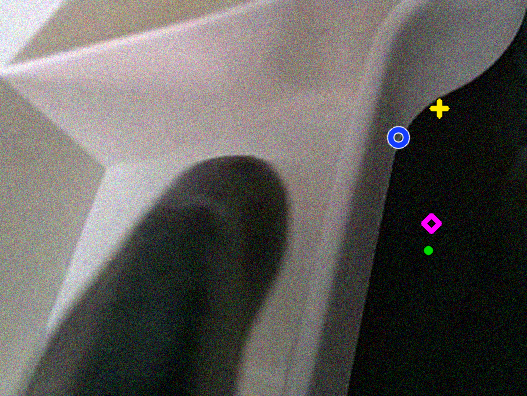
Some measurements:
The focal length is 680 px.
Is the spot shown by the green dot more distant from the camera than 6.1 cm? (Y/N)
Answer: Y
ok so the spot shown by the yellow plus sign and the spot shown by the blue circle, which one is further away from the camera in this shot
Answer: The spot shown by the yellow plus sign
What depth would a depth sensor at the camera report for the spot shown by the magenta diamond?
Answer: 13.2 cm
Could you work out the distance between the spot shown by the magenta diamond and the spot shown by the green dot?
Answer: 0.6 cm
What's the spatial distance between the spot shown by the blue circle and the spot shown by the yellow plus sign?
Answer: 3.0 cm
